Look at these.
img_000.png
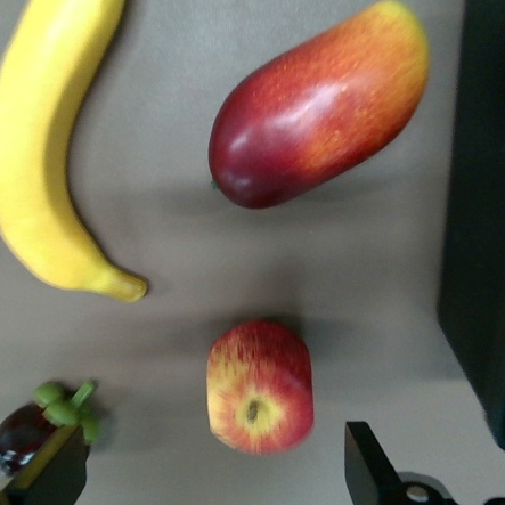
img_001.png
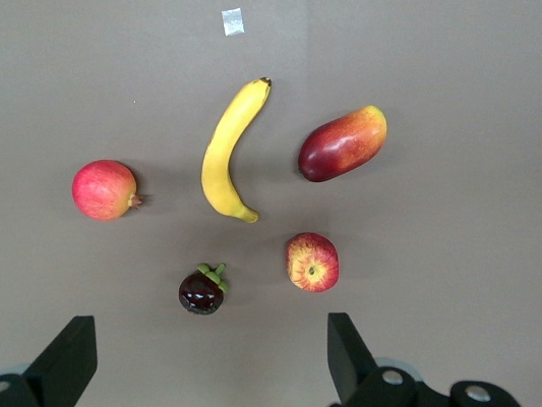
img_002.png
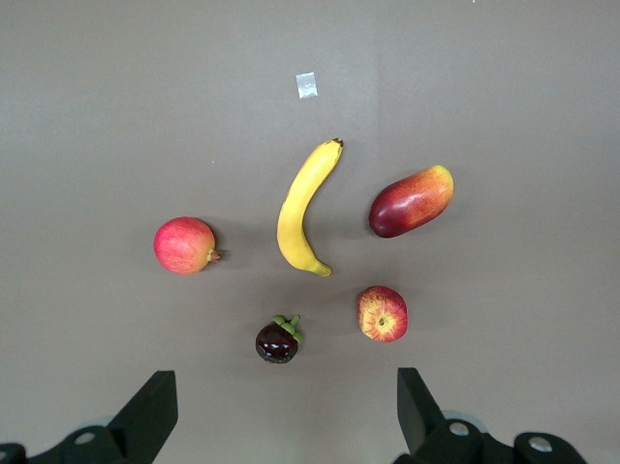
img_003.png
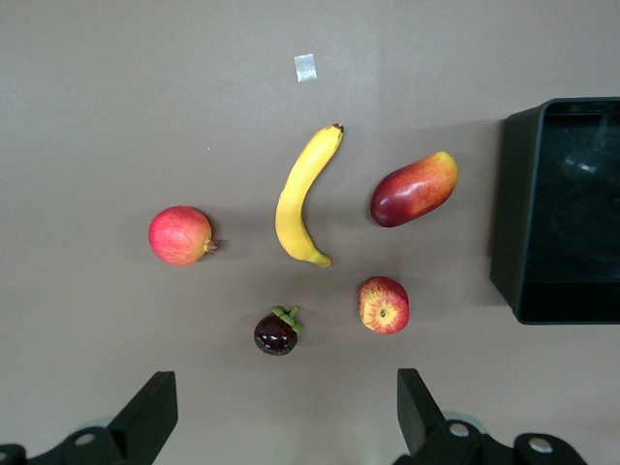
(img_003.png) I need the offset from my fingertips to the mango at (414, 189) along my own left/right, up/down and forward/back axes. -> 130 mm right, 93 mm up and 292 mm forward.
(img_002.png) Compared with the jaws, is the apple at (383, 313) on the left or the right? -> Right.
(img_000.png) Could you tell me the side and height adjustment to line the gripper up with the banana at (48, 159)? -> 95 mm left and 113 mm up.
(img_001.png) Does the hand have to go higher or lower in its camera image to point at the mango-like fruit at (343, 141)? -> Up.
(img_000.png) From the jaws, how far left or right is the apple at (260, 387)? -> 18 mm right.
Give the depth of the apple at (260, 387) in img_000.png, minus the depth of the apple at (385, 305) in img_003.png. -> -244 mm.
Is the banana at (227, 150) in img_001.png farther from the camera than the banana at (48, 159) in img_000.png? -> Yes.
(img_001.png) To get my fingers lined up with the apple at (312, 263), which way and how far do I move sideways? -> 102 mm right.
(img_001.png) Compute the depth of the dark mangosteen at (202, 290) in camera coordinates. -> 521 mm.
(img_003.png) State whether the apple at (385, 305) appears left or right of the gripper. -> Right.
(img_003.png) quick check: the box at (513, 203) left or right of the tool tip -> Right.
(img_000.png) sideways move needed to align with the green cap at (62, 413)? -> 111 mm left.
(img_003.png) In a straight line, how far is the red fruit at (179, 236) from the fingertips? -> 340 mm.
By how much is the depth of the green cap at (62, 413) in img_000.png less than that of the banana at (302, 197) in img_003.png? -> 187 mm.
